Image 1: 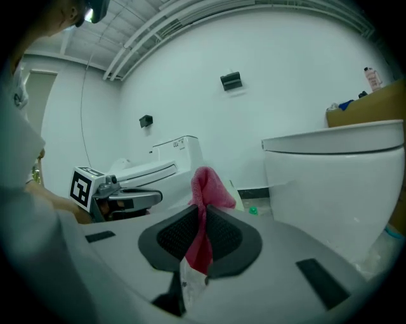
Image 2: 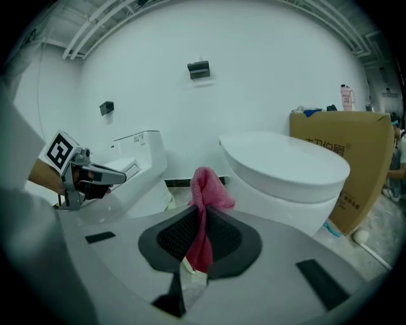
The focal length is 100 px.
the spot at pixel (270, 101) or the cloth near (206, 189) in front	cloth near (206, 189)
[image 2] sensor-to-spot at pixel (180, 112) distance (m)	0.765
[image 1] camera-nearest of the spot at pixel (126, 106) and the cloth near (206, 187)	cloth near (206, 187)
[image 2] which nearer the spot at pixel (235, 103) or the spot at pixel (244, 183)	spot at pixel (244, 183)
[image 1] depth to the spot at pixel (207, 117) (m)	0.835
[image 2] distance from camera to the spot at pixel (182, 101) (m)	0.732
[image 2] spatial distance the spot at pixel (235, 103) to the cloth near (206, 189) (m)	0.826
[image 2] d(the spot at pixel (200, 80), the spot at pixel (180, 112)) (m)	0.322
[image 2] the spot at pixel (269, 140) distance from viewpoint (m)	0.401
